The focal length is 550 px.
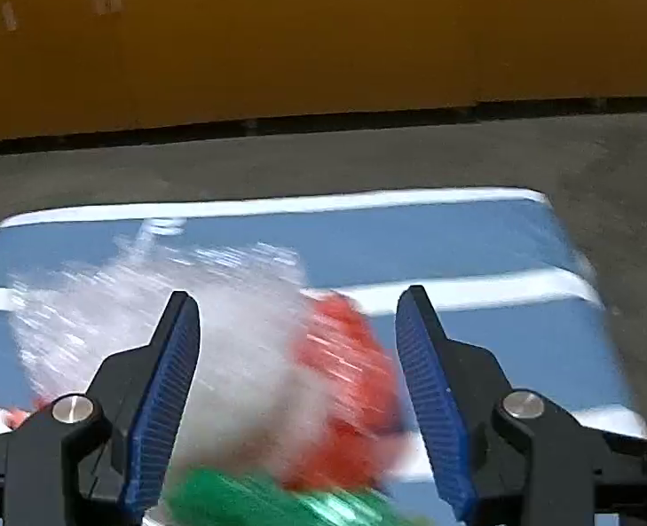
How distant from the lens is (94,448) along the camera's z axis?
74 mm

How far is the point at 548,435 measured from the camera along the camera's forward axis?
0.070 metres

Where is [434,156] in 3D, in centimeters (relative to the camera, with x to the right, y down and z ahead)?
(31.9, -29.9, 152.9)

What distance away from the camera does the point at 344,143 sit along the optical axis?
1645 millimetres

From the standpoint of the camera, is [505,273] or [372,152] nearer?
[505,273]

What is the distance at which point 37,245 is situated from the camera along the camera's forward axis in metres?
0.475

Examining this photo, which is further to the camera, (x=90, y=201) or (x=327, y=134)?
(x=327, y=134)

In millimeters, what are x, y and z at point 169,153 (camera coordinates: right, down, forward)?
(-507, -353, 1724)

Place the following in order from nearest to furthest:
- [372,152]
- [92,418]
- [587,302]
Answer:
1. [92,418]
2. [587,302]
3. [372,152]

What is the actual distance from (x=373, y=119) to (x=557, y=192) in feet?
2.258

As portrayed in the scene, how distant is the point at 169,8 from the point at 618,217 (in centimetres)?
138.8

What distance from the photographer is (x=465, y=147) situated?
5.049 ft

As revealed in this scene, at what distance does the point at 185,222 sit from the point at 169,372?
406 mm

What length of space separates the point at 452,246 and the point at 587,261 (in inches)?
32.82

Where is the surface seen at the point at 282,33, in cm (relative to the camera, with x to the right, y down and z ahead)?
(-11.9, -67.3, 151.1)

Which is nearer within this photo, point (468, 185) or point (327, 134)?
point (468, 185)

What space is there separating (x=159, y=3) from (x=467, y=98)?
0.997m

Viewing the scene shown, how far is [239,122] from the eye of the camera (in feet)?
5.846

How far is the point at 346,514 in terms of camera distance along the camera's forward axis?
0.637 feet

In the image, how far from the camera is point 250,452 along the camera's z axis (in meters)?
0.219

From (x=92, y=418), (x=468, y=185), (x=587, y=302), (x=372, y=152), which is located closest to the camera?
(x=92, y=418)

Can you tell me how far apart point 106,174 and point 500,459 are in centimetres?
177.3

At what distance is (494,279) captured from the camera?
0.385 m
